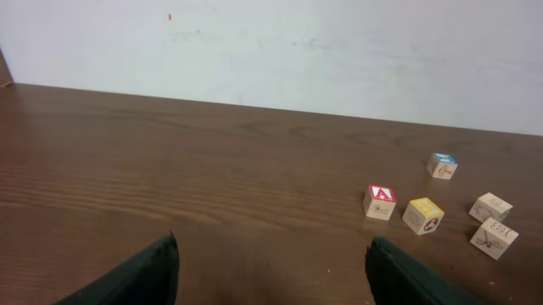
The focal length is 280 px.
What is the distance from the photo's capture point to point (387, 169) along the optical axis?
1.472 feet

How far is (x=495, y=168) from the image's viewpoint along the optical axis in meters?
0.485

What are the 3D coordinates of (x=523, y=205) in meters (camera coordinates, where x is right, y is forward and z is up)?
(0.369, 0.402, -0.077)

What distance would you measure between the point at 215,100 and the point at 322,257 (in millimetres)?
423

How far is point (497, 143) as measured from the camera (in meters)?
0.574

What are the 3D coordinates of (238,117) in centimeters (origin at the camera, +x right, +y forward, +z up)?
(-6.9, 55.5, 7.3)

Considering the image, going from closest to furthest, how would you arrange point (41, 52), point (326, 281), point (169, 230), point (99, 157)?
1. point (326, 281)
2. point (169, 230)
3. point (99, 157)
4. point (41, 52)

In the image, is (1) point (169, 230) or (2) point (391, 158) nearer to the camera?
(1) point (169, 230)

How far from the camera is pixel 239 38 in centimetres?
53.4

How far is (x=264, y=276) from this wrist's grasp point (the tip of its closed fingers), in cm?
19.0

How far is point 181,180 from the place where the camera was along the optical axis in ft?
1.226

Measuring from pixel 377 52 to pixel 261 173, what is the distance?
13.70 inches

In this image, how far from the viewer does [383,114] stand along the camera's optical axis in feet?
1.996

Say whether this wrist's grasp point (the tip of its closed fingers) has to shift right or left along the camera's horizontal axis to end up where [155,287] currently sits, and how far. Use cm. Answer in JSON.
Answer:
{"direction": "left", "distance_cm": 3.4}

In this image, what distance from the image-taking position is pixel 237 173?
399mm

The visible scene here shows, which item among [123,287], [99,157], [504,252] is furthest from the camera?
[99,157]

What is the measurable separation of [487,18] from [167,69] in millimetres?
625

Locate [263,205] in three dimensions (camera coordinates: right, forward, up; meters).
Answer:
(-0.012, 0.349, -0.066)

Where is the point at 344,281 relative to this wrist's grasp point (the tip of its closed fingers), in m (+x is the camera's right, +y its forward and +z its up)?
(0.070, 0.173, -0.092)

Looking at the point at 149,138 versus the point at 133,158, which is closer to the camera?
the point at 133,158

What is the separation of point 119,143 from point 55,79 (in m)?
0.311

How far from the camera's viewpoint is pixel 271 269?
27.2 cm

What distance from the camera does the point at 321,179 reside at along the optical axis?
0.406 meters

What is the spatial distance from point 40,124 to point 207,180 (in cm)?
32.3

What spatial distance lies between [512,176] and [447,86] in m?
0.213

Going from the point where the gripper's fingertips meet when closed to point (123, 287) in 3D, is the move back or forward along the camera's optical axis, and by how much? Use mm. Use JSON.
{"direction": "back", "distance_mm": 32}
